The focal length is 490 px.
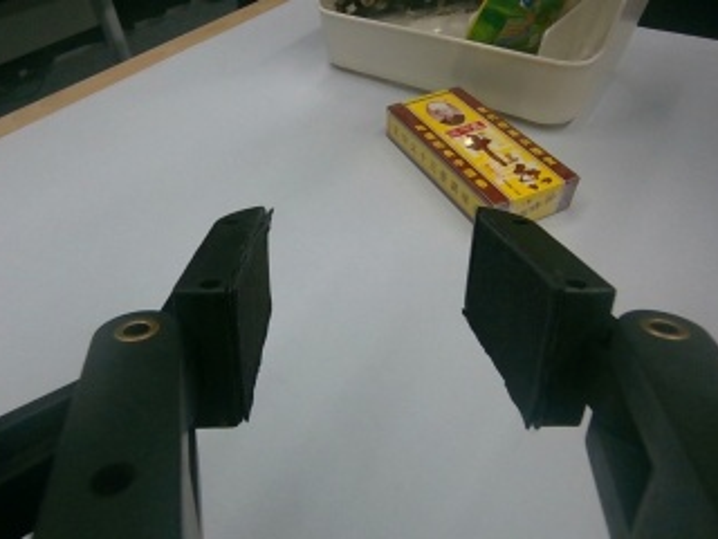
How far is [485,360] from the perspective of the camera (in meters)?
0.22

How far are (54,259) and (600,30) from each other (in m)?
0.41

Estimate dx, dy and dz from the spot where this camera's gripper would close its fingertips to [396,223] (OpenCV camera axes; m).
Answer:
(0.021, -0.022, 0.180)

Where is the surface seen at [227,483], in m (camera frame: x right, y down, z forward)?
(-0.051, 0.083, 0.186)

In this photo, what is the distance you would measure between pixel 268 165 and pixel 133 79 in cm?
19.3

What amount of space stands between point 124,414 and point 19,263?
267 millimetres

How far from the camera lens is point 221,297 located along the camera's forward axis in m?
0.08

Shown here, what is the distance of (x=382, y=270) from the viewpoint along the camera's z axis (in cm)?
26.2

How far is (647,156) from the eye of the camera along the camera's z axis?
0.33 metres

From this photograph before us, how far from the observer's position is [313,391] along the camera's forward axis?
0.698ft

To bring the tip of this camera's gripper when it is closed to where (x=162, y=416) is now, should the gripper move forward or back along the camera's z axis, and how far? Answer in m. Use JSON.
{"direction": "back", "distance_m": 0.050}

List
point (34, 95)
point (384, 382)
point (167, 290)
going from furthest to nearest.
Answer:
point (34, 95)
point (167, 290)
point (384, 382)

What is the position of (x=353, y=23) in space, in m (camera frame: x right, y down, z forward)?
(-0.005, -0.190, 0.375)

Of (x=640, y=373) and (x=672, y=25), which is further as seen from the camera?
(x=672, y=25)

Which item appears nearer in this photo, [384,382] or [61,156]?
[384,382]

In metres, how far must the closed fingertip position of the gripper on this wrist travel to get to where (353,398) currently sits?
0.12

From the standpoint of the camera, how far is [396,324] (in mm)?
238

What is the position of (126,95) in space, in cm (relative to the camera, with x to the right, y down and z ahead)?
(-19.6, -14.6, 40.1)

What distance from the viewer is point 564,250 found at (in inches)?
3.55

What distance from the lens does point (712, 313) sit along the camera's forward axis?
9.50 inches

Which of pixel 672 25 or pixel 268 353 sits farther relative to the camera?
pixel 672 25

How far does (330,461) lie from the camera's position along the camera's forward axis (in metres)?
0.19

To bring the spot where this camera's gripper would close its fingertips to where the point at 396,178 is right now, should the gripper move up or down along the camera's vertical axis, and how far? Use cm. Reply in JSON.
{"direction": "up", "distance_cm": 5.4}

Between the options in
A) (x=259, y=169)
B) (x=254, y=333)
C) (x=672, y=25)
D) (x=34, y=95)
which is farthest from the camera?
(x=34, y=95)

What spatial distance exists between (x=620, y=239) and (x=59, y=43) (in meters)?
2.23

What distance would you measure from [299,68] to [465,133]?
0.632 feet

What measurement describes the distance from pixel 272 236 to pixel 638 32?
0.41m
